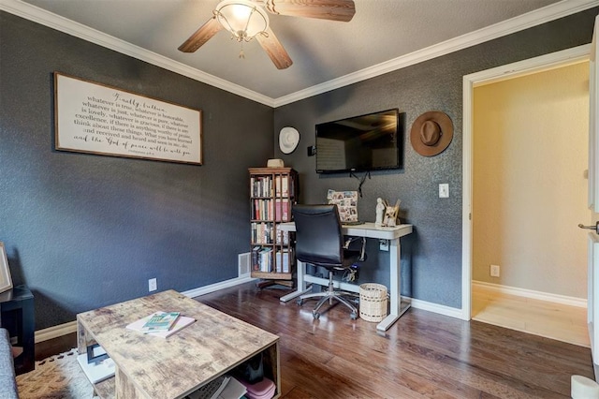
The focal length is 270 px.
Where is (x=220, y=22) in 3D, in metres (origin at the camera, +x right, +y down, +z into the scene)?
(-0.45, -1.00, 1.51)

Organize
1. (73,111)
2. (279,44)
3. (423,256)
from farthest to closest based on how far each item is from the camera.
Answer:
1. (423,256)
2. (73,111)
3. (279,44)

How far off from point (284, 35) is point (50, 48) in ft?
5.75

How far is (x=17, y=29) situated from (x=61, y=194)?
3.83ft

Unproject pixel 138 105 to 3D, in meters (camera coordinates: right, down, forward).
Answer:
(-1.45, -0.85, 2.40)

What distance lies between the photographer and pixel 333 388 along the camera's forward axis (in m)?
1.47

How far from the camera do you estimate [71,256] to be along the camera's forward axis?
6.80ft

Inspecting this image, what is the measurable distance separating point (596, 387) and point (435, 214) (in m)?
1.40

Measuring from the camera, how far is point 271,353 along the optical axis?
4.01 ft

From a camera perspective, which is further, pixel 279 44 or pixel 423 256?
pixel 423 256

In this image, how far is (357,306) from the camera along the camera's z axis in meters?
2.54

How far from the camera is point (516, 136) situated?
9.37 ft

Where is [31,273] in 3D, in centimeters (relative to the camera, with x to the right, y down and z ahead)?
(-191, 52, 191)

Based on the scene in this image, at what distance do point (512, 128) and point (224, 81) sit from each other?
3.21m

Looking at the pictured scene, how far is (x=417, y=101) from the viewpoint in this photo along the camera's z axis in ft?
8.29

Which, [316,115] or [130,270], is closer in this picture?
[130,270]

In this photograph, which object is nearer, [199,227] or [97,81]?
[97,81]

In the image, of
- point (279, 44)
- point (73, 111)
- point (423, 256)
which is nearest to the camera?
point (279, 44)

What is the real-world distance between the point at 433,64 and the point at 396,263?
1.83 meters

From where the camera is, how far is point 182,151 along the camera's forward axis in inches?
107

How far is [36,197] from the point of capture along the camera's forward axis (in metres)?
1.93

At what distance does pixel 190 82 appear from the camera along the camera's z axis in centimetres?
281

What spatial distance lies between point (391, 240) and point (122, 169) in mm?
2427
